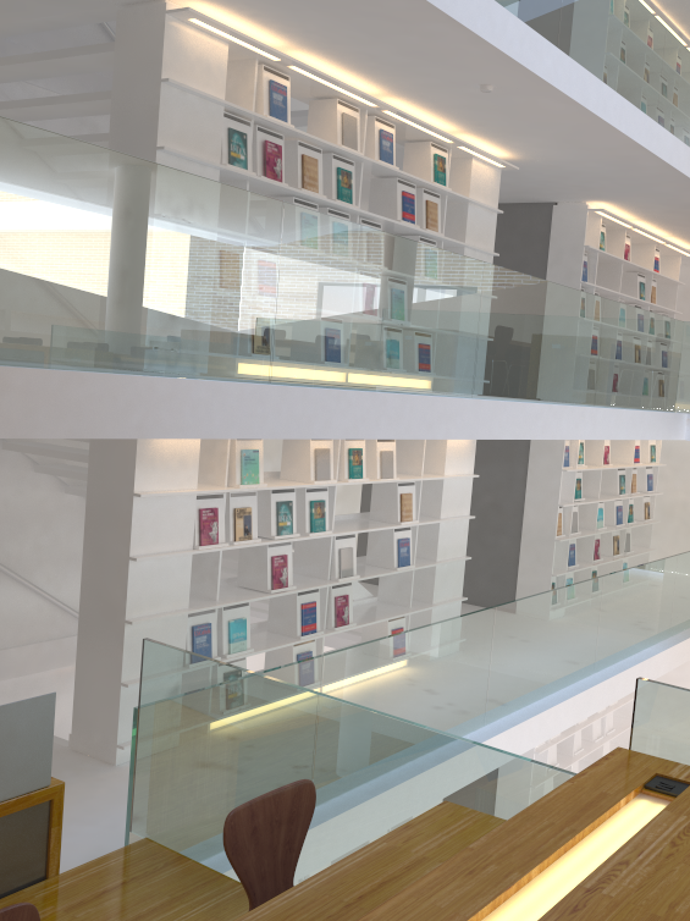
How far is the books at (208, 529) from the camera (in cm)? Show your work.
Opposite edges: (208, 507), (209, 545)
Real span ≈ 21.3 cm
Span in the image = √((209 − 208)² + (545 − 507)²) = 38 px
Focal length ≈ 1080 px
Distance = focal length × real span ÷ span in the image = 1080 × 21.3 ÷ 38 = 605.4 cm
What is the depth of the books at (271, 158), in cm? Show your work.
Opposite edges: (273, 141), (273, 180)
Real span ≈ 21.7 cm
Span in the image = 180 − 141 = 39 px
Distance = focal length × real span ÷ span in the image = 1080 × 21.7 ÷ 39 = 600.9 cm
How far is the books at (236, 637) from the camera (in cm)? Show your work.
Opposite edges: (237, 617), (237, 653)
Real span ≈ 21.1 cm
Span in the image = 653 − 617 = 36 px
Distance = focal length × real span ÷ span in the image = 1080 × 21.1 ÷ 36 = 633.0 cm
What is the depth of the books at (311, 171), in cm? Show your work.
Opposite edges: (310, 155), (310, 191)
Real span ≈ 21.1 cm
Span in the image = 191 − 155 = 36 px
Distance = focal length × real span ÷ span in the image = 1080 × 21.1 ÷ 36 = 633.0 cm
